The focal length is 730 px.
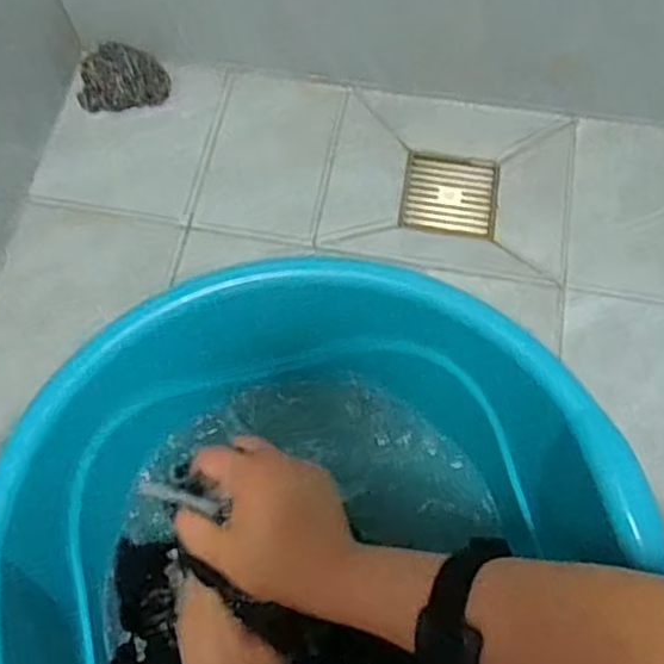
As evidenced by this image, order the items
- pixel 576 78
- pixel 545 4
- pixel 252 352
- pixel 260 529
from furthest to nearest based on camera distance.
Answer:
pixel 576 78 > pixel 545 4 > pixel 252 352 > pixel 260 529

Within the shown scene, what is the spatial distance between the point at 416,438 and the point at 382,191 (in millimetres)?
291

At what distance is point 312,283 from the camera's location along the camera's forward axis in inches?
22.72

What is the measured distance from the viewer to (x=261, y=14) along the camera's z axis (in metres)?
0.80

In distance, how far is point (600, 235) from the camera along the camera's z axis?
78.1 centimetres

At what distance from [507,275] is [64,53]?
57.1 centimetres

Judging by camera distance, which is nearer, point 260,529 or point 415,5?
point 260,529

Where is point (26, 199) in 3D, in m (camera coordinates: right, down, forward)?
(-0.337, -0.146, 0.792)

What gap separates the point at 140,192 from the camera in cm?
80.0

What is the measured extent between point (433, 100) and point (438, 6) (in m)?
0.12

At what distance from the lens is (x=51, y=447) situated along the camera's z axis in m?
0.53

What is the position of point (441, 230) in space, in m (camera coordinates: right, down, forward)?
(0.120, -0.111, 0.801)

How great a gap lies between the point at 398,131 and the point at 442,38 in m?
0.12

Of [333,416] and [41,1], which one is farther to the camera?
[41,1]

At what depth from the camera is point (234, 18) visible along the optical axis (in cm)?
81.7

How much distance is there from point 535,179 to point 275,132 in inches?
11.68

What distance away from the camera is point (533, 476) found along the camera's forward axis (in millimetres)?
584

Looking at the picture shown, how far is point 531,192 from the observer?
0.81 metres

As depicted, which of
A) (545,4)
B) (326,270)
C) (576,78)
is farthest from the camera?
(576,78)

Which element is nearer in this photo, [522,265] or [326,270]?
[326,270]

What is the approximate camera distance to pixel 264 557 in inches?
16.90

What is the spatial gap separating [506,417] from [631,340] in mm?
224

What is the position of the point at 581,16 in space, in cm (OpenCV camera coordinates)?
(24.4, -31.0, 71.6)
